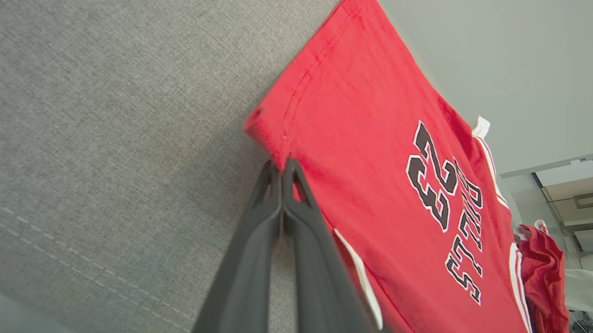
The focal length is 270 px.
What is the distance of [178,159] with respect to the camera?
138 mm

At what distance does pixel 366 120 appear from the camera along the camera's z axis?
0.766 feet

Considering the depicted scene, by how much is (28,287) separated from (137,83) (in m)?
0.103

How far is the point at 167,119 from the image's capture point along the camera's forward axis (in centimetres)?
13.5

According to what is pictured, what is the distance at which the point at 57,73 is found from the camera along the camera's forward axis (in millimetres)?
110

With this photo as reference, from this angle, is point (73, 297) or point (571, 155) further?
point (571, 155)

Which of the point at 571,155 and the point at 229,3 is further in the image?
the point at 571,155

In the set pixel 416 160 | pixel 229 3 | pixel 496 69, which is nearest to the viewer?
pixel 229 3

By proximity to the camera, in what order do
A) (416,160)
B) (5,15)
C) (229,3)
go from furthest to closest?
(416,160) → (229,3) → (5,15)

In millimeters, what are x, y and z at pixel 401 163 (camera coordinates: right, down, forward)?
(93, -3, 254)

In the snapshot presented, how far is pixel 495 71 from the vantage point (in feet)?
2.141

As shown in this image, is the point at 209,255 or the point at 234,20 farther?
the point at 234,20

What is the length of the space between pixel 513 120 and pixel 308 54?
0.750 metres

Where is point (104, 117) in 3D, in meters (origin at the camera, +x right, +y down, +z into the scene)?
(-0.091, -0.023, 0.120)

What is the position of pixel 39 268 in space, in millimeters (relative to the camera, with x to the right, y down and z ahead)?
(-110, 44, 106)

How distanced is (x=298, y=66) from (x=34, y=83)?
0.148 metres

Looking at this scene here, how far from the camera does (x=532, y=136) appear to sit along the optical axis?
2.411 feet

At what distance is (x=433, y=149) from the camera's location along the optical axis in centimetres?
30.9

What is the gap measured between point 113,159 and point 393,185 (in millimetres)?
205

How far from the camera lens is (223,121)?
153 mm

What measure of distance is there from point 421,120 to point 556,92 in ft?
1.906

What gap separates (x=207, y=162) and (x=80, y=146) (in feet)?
0.195

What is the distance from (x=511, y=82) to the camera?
25.87 inches
